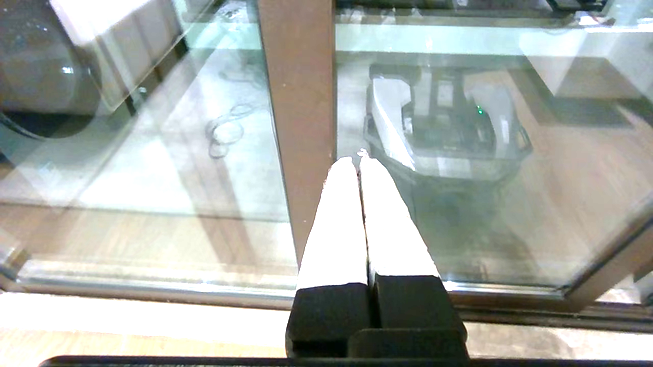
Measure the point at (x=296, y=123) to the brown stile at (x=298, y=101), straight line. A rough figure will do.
0.02 m

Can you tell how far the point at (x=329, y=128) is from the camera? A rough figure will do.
0.26 m

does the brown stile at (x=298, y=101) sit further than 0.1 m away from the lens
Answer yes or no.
yes

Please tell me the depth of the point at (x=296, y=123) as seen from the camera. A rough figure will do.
0.26 m

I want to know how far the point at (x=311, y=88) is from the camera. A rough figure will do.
0.23 m

